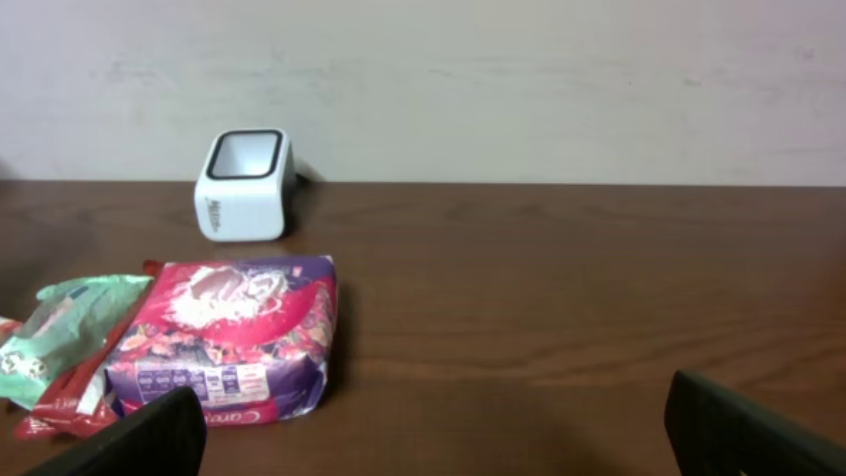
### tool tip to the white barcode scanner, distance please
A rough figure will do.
424 millimetres

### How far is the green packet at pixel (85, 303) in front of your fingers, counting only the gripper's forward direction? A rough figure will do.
213 millimetres

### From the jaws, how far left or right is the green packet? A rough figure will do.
Left by 247 millimetres

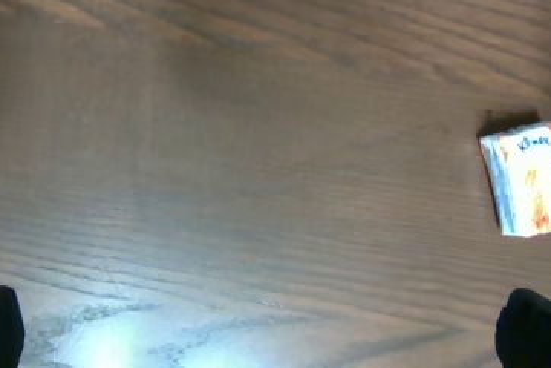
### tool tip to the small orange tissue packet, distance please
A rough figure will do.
311 millimetres

